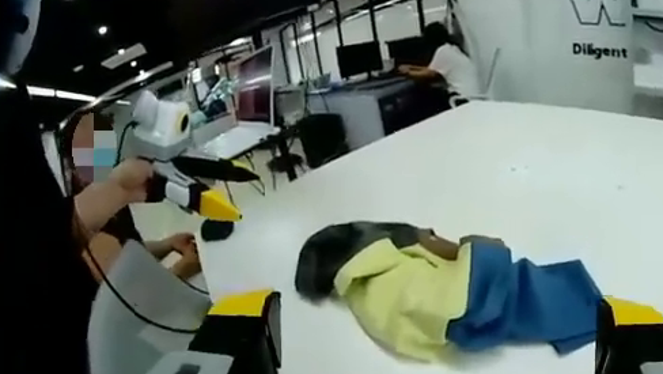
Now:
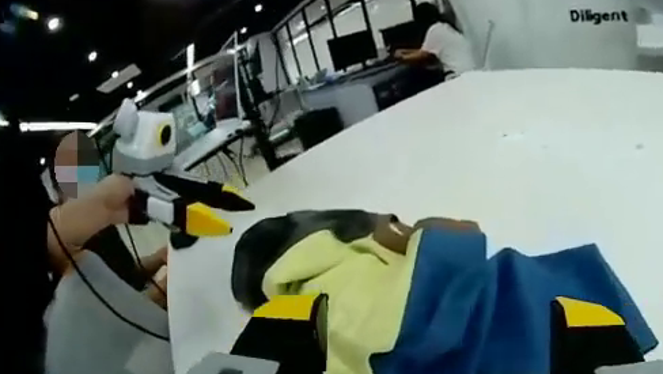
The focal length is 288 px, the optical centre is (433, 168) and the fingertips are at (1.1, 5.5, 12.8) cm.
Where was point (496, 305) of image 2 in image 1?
[519, 293]
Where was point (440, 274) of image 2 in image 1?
[487, 271]
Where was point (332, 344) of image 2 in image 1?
[411, 318]
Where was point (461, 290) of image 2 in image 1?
[501, 282]
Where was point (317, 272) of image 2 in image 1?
[383, 270]
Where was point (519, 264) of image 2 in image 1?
[531, 269]
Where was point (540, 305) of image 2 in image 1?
[546, 296]
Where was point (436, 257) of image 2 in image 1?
[484, 261]
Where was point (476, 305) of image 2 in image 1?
[508, 292]
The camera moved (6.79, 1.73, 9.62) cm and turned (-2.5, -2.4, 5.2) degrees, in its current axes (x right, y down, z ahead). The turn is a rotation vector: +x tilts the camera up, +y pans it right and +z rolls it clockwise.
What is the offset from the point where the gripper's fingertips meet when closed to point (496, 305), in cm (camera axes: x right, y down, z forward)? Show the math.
Match in image 1: (519, 293)
Lens distortion: too large to triangulate
Depth ≈ 17.7 cm
Right of the camera ≈ 4.3 cm
Down from the camera ≈ 9.3 cm
From the fingertips = (right, down, depth) − fingertips = (4.3, 9.3, 17.7) − (1.1, 5.5, 12.8) = (3.2, 3.8, 4.9) cm
Would closing now pinch that exact spot? no
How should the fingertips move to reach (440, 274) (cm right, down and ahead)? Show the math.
Match in image 1: (487, 271)
Lens distortion: too large to triangulate
Depth ≈ 17.2 cm
Right of the camera ≈ 0.5 cm
Down from the camera ≈ 6.6 cm
From the fingertips = (right, down, depth) − fingertips = (0.5, 6.6, 17.2) − (1.1, 5.5, 12.8) = (-0.6, 1.1, 4.4) cm
Would closing now pinch that exact spot? no
